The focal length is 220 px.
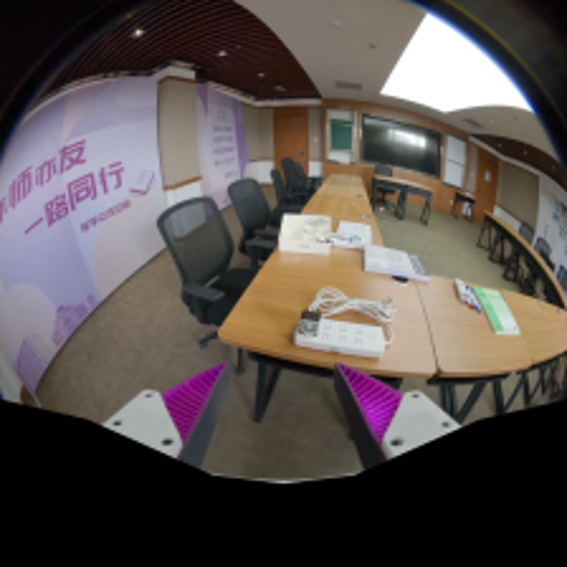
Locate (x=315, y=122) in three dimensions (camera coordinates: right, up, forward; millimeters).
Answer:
(803, 4112, 4560)

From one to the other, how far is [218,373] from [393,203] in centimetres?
520.8

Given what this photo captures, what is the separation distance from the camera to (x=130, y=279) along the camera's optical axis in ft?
6.839

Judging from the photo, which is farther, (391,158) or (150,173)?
(391,158)

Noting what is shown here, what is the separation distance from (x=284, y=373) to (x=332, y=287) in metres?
0.793

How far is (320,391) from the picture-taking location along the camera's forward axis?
46.72 inches

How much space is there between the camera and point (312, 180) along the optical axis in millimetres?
2828

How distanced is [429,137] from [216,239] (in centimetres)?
589.7

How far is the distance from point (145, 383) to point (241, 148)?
462.5cm

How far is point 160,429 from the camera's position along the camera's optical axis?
0.065m

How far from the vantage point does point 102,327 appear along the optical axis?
57.39 inches

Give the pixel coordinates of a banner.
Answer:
(64, 208)

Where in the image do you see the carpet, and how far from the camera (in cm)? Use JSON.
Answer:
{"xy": [153, 330], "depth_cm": 151.5}

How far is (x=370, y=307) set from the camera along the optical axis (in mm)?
588

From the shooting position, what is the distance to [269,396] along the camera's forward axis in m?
1.137

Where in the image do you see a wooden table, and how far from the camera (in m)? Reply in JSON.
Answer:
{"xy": [267, 317], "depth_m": 0.627}

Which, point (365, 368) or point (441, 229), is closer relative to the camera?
point (365, 368)

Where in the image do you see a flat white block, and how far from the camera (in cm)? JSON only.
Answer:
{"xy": [340, 335], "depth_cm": 52.9}

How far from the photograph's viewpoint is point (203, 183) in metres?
3.190

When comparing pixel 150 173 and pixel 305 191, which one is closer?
pixel 150 173

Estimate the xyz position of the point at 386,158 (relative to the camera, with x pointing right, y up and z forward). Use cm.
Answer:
(257.4, 313.9, 450.2)
